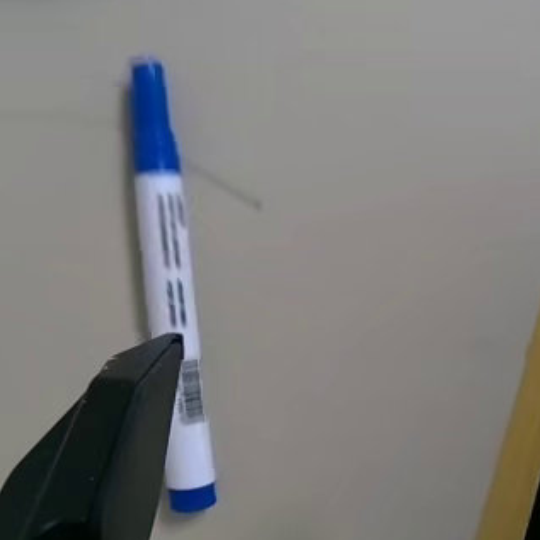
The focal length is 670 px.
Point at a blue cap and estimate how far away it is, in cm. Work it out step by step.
Pixel: (154, 140)
Edges: (147, 57), (158, 171)
Apparent span = sqrt((158 - 147)^2 + (171 - 57)^2) = 115 px
Physical span: about 3.3 cm
Distance from the camera = focal length * physical span / apparent span = 670 * 3.3 / 115 = 19.2 cm
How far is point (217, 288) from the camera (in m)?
0.212
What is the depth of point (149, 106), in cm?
19.3
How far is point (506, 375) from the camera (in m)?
0.234
